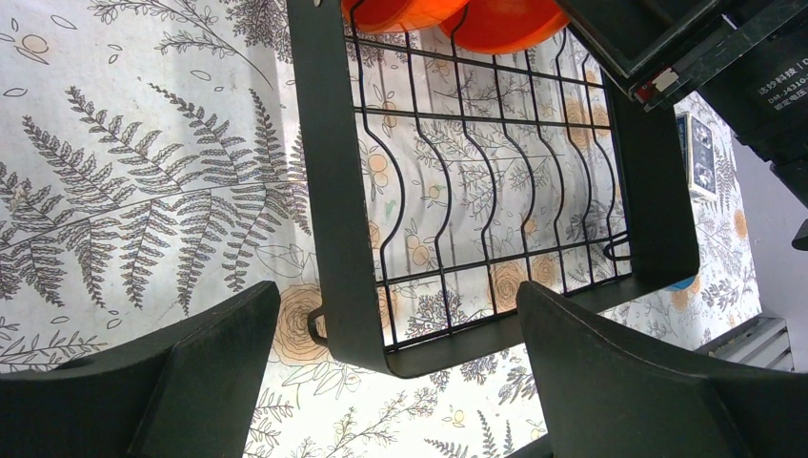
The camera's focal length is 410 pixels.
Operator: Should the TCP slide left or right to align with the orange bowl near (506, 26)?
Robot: Right, no doubt.
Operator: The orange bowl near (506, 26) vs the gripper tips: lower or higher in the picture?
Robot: In the picture, the orange bowl near (506, 26) appears higher than the gripper tips.
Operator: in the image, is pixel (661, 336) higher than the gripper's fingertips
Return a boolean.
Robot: False.
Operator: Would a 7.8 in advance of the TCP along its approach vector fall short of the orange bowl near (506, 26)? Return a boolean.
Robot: False
